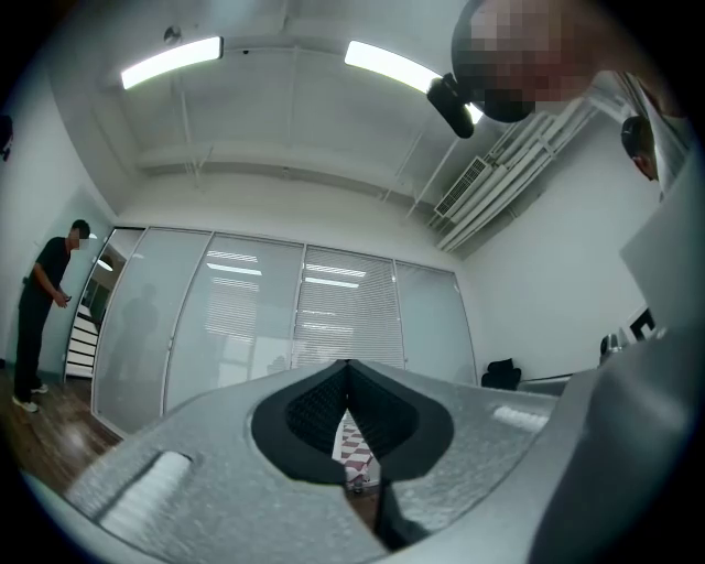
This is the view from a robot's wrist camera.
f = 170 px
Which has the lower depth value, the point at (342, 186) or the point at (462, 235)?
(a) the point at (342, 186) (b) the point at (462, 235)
(b) the point at (462, 235)
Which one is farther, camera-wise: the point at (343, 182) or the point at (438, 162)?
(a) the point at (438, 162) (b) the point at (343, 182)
(b) the point at (343, 182)
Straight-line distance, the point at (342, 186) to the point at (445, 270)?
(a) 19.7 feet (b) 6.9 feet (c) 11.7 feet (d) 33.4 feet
(b) 6.9 feet
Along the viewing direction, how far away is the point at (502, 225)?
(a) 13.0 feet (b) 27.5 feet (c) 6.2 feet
(c) 6.2 feet
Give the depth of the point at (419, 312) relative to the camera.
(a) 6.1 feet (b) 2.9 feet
(a) 6.1 feet
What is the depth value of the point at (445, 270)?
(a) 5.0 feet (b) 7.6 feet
(b) 7.6 feet
